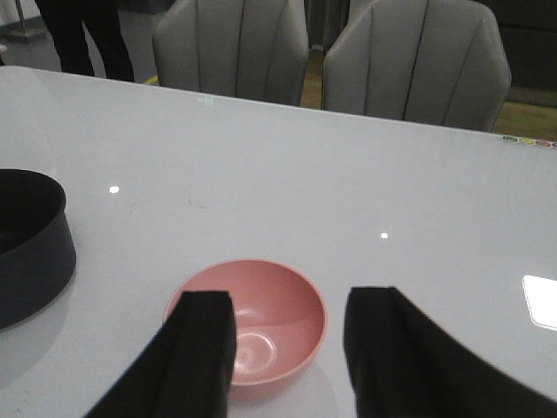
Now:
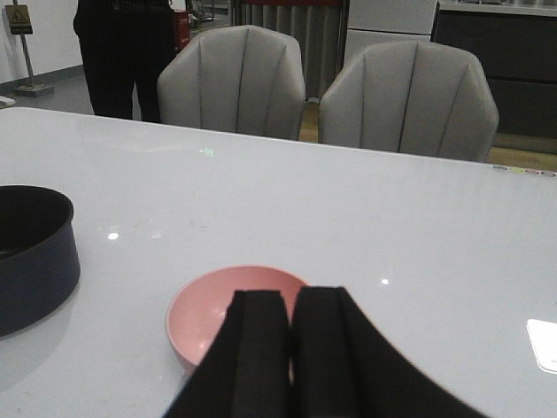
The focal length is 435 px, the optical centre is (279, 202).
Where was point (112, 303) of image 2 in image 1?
[109, 293]
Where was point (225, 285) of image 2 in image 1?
[224, 280]
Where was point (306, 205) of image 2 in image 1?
[308, 182]
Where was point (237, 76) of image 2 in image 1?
[237, 29]
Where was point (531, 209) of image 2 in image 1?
[541, 186]
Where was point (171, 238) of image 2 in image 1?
[169, 219]
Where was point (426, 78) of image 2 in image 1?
[437, 34]
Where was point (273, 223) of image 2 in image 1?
[274, 202]
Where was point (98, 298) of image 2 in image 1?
[95, 288]
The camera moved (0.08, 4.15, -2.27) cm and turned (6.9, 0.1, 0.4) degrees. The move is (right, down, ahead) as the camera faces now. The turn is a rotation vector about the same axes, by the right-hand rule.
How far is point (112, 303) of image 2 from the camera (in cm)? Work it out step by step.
In image 1: (109, 293)
Lens distortion: small
Corrected for the turn = (109, 293) rotated by (-6.9, -0.1, -0.4) degrees = (103, 351)
Parallax in y = 351 - 303 = 48 px
Pixels from centre = 351 - 202 = 149 px
Depth = (focal length · move down - pixels from centre · move ahead) / parallax = (435 · 4.15 - 149 · (-2.27)) / 48 = (1805.25 - (-338.23)) / 48 = 2143.48 / 48 = 44.7 cm
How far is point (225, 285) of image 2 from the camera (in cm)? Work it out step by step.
In image 1: (224, 280)
Lens distortion: small
Corrected for the turn = (224, 280) rotated by (-6.9, -0.1, -0.4) degrees = (222, 336)
Parallax in y = 336 - 285 = 51 px
Pixels from centre = 336 - 202 = 134 px
Depth = (focal length · move down - pixels from centre · move ahead) / parallax = (435 · 4.15 - 134 · (-2.27)) / 51 = (1805.25 - (-304.18)) / 51 = 2109.43 / 51 = 41.4 cm
